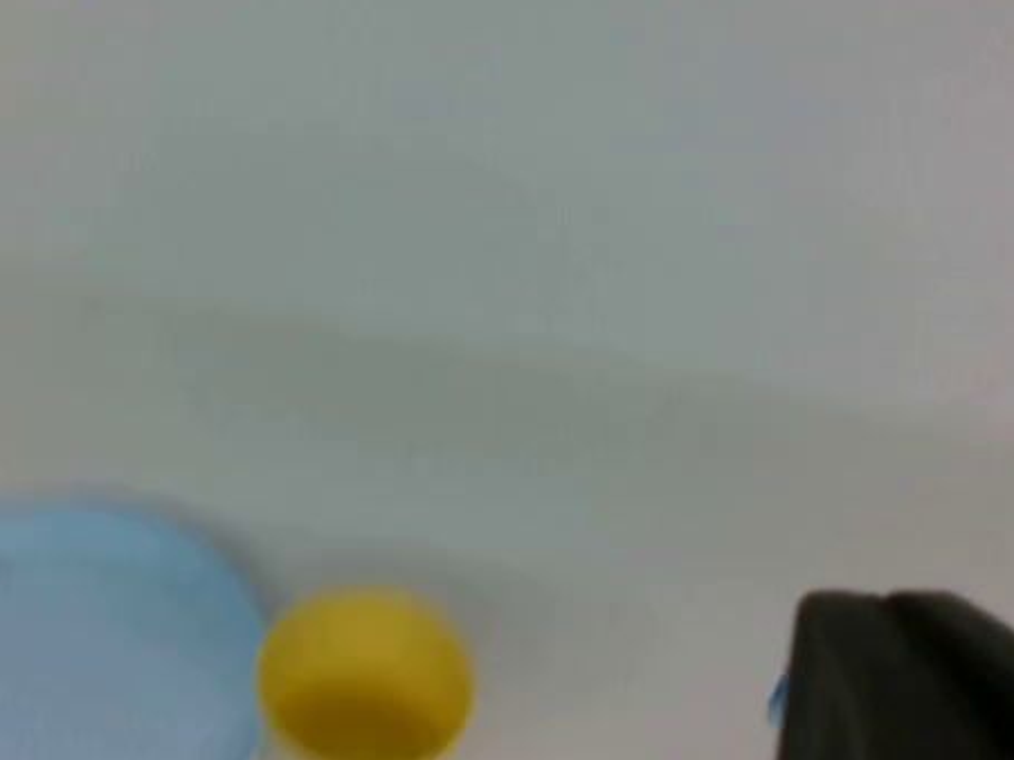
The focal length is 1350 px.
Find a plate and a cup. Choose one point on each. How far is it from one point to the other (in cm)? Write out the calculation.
Plate: pixel (34, 673), depth: about 55.7 cm
Cup: pixel (365, 673), depth: about 53.8 cm
Offset across the image: about 13.5 cm
Depth offset = 55.7 - 53.8 = 1.9 cm
Total distance = sqrt(offset across the image^2 + depth offset^2) = sqrt(13.5^2 + 1.9^2) = 13.6 cm
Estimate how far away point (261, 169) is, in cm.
66.2
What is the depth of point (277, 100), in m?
0.63
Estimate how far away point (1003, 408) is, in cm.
67.8
